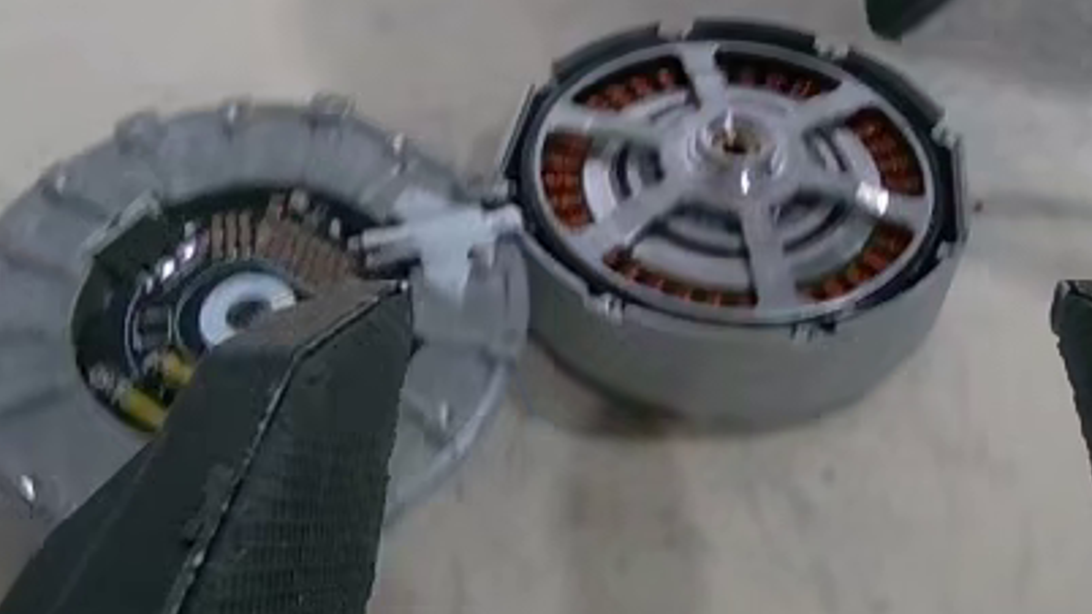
Edge to edge, the motor housing near column 740, row 349 spans 8 centimetres.
The motor housing near column 740, row 349 and the spoked rotor near column 734, row 188 are 3 centimetres apart.
The depth of the spoked rotor near column 734, row 188 is 20 centimetres.
In camera coordinates, the lid near column 210, row 308 has a depth of 16 centimetres.
